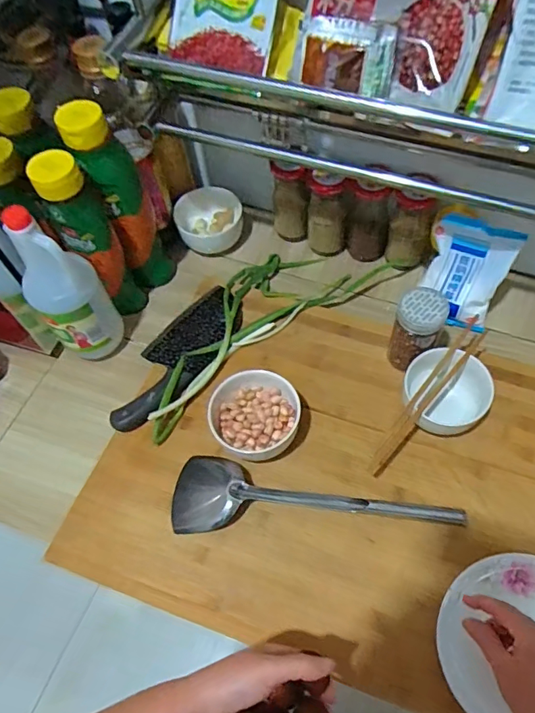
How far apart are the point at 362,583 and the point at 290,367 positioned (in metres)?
0.290

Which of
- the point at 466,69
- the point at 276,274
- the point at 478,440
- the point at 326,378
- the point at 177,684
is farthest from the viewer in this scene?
the point at 276,274

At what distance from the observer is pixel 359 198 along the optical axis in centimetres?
68.4

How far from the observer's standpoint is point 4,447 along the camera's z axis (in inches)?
25.52

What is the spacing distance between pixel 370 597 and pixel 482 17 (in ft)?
1.832

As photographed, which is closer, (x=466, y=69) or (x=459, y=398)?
(x=466, y=69)

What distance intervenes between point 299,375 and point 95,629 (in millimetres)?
916

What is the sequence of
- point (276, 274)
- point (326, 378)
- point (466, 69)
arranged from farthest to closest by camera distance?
1. point (276, 274)
2. point (326, 378)
3. point (466, 69)

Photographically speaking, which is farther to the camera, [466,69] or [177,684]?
[466,69]

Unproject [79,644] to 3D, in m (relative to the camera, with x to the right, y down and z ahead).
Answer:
(-0.454, 0.704, 1.089)

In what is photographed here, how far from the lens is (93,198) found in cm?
62.3

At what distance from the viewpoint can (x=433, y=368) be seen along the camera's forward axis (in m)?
0.557

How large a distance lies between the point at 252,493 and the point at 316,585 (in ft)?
0.404

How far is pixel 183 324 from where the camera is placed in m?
0.685

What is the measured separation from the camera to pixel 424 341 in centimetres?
57.8

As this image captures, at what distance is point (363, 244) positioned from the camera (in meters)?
0.745

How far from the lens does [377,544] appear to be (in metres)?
0.502

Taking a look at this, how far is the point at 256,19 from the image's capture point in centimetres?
55.6

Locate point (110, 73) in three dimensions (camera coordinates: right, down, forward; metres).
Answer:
(-0.160, -0.287, 0.564)

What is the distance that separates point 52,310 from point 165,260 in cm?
20.3

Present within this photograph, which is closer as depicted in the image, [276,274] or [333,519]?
[333,519]

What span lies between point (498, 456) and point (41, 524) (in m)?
0.665

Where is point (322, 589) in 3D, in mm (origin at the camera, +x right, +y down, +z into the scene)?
(60, 254, 477)
